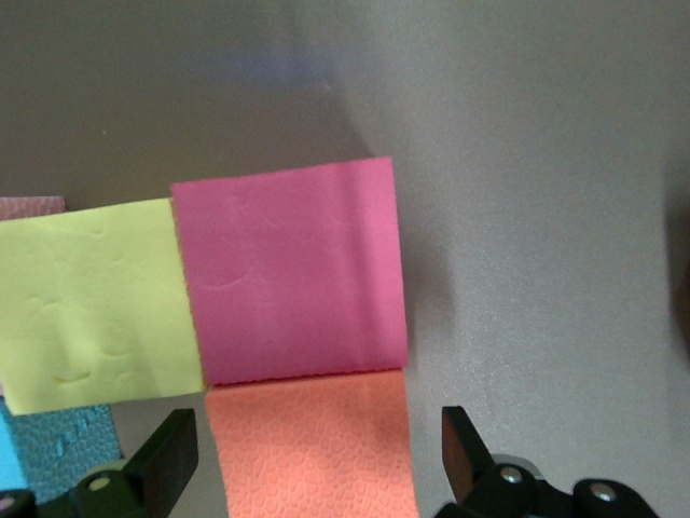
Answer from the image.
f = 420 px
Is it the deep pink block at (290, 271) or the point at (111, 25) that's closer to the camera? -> the deep pink block at (290, 271)
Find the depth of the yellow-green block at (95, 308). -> 4.7 inches
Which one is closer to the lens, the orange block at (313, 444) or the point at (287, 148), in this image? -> the orange block at (313, 444)
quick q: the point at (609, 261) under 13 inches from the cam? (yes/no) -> yes
